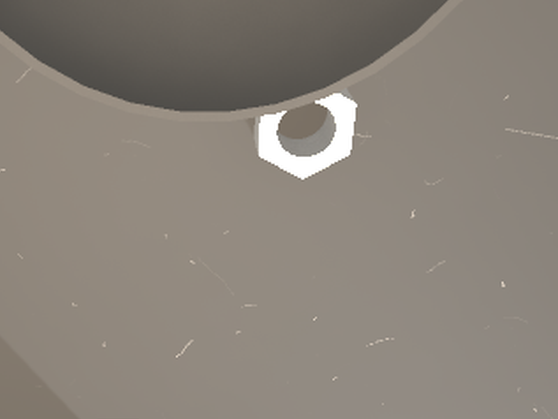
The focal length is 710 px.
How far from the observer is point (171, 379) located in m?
0.316

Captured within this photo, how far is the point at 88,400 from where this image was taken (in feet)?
1.040

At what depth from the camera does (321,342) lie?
0.316m

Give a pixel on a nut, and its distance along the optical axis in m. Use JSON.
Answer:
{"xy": [312, 147], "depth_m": 0.261}

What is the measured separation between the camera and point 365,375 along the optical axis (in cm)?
32.7

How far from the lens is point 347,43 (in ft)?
0.712

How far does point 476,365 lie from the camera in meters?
0.331
